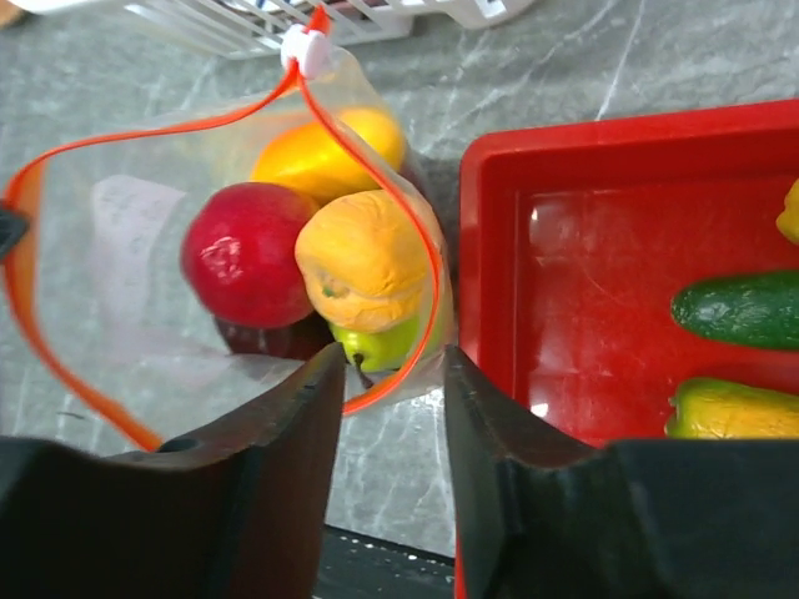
A grasp on the yellow fruit @ (358, 252) requires a jaw opening of about 5.3 cm.
In this image, the depth of the yellow fruit @ (358, 252) is roughly 19.1 cm.
